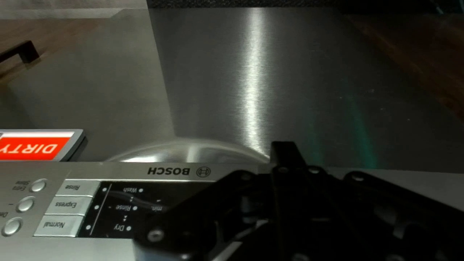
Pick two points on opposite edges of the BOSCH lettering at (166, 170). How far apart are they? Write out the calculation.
Actual size: about 3.4 cm
Opposite edges: (148, 170), (189, 171)
Size in the image = sqrt((189 - 148)^2 + (171 - 170)^2) = 41 px
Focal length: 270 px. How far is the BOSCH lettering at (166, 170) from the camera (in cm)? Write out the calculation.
Distance = focal length * actual size / size in the image = 270 * 3.4 / 41 = 22.4 cm
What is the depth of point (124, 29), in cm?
59.5
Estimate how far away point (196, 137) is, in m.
0.28
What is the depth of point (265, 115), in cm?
30.9
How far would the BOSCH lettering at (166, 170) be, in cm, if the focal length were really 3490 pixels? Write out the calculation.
Distance = focal length * actual size / size in the image = 3490 * 3.4 / 41 = 289.4 cm
